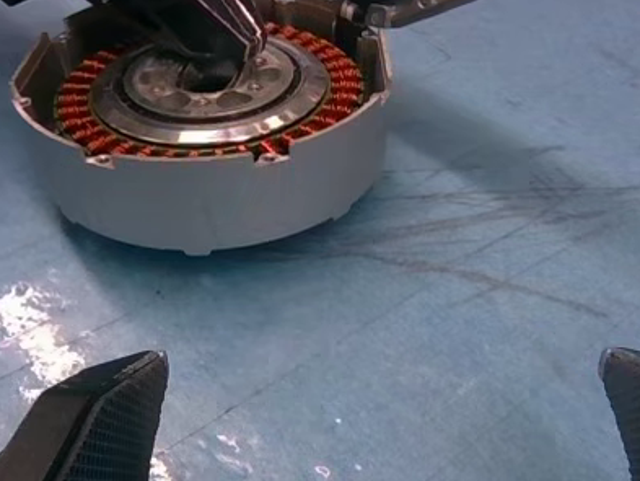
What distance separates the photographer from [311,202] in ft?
0.515

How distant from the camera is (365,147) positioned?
16.3 cm

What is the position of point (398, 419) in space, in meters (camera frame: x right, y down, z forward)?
(0.016, 0.037, 0.131)

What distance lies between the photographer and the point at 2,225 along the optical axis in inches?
6.81

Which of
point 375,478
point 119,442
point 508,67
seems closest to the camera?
point 119,442

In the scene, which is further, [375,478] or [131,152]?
[131,152]

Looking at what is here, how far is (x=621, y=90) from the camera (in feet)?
0.753

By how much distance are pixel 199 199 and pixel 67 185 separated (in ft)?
0.113

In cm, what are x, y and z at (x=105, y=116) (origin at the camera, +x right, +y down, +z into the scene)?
(-5.3, -3.1, 16.3)

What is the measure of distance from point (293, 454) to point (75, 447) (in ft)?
0.211

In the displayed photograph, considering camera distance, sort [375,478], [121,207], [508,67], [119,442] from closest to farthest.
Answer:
1. [119,442]
2. [375,478]
3. [121,207]
4. [508,67]

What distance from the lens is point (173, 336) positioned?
14.6 cm

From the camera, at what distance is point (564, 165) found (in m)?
0.196

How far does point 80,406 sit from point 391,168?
0.135 m

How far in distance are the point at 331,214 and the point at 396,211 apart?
24 mm

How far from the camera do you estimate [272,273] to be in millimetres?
161

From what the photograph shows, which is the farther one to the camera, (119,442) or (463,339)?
(463,339)

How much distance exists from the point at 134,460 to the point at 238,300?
0.237ft

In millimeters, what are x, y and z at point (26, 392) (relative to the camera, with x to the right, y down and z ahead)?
(-62, 32, 134)

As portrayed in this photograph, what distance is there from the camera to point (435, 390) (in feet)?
0.448

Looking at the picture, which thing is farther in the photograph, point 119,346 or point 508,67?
point 508,67

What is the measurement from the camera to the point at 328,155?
6.05 inches

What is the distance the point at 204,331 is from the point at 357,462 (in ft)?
0.155
